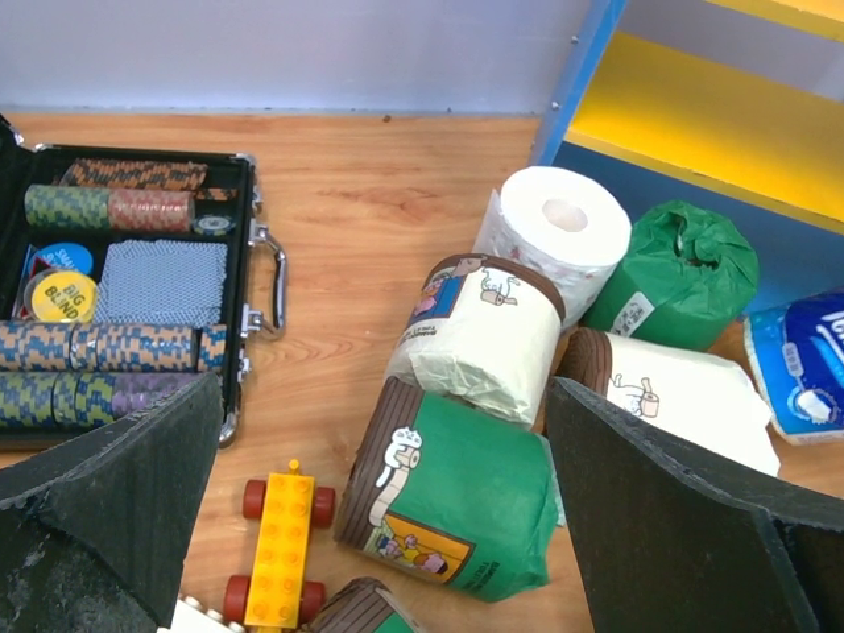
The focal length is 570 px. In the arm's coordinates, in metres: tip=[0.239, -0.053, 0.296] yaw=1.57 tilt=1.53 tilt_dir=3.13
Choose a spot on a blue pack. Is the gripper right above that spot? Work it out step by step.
Blue pack: at (842, 389)
Going straight down, the gripper lands at: (334, 600)
Error right in the picture ≈ 0.340 m
Error up in the picture ≈ 0.120 m
Picture right, in the arm's axes = (cos(yaw), sin(yaw)) = (cos(1.57), sin(1.57)) = (0.001, 1.000)
Picture up, in the arm's axes = (-sin(yaw), cos(yaw)) = (-1.000, 0.001)
Move = error right × picture right + error up × picture up = 0.340 × (0.001, 1.000) + 0.120 × (-1.000, 0.001) = (-0.120, 0.340) m
Goal = tip + move = (0.239, -0.053) + (-0.120, 0.340) = (0.119, 0.287) m
Length of the move = √((-0.120)² + 0.340²) = 0.361 m
Lined up (within 0.02 m)? 0.361 ≥ 0.02, so no
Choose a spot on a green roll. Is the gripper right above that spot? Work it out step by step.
Green roll: at (683, 284)
Going straight down, the gripper lands at: (334, 600)
Error right in the picture ≈ 0.246 m
Error up in the picture ≈ 0.202 m
Picture right, in the arm's axes = (cos(yaw), sin(yaw)) = (cos(1.57), sin(1.57)) = (0.001, 1.000)
Picture up, in the arm's axes = (-sin(yaw), cos(yaw)) = (-1.000, 0.001)
Move = error right × picture right + error up × picture up = 0.246 × (0.001, 1.000) + 0.202 × (-1.000, 0.001) = (-0.202, 0.246) m
Goal = tip + move = (0.239, -0.053) + (-0.202, 0.246) = (0.037, 0.193) m
Length of the move = √((-0.202)² + 0.246²) = 0.318 m
Lined up (within 0.02 m)? 0.318 ≥ 0.02, so no
